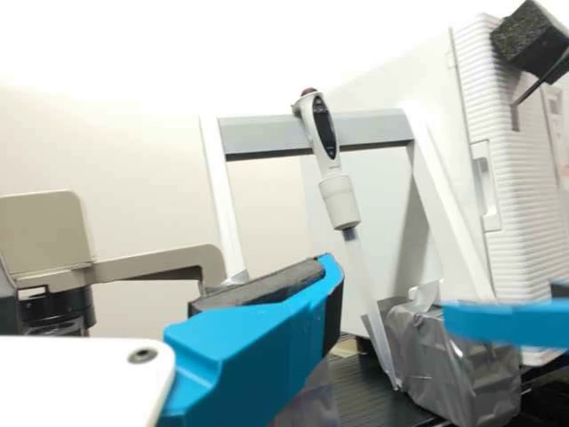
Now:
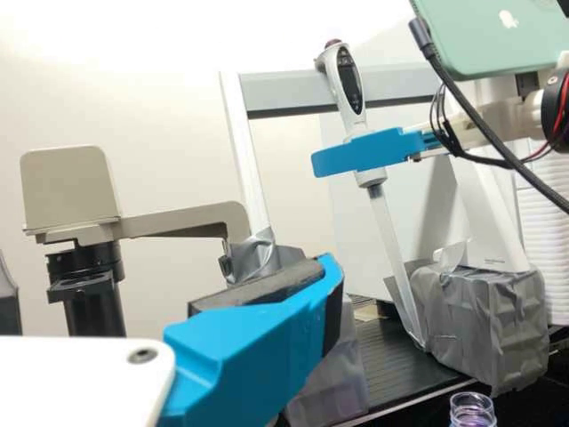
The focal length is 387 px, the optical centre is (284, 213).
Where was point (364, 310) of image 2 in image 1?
[344, 344]
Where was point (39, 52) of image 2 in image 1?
[22, 82]
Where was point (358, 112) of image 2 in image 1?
[333, 157]
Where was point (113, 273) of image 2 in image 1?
[84, 319]
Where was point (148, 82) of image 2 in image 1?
[132, 113]
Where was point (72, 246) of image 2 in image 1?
[43, 293]
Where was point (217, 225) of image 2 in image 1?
[192, 268]
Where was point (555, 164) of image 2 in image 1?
[521, 207]
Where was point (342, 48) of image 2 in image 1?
[317, 97]
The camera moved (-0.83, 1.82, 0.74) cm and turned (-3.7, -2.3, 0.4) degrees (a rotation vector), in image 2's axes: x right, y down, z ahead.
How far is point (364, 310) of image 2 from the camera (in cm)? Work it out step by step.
In image 1: (344, 344)
Lens distortion: small
With the camera's turn undone = (344, 344) rotated by (3.7, 2.3, -0.4) degrees = (360, 317)
Shift in y = 317 − 310 = 7 px, too small to triangulate
Depth ≈ 77.0 cm
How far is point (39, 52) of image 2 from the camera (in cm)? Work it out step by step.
In image 1: (22, 82)
Lens distortion: small
With the camera's turn undone = (22, 82) rotated by (3.7, 2.3, -0.4) degrees = (37, 59)
Shift in y = 59 − 52 = 7 px, too small to triangulate
Depth ≈ 108.5 cm
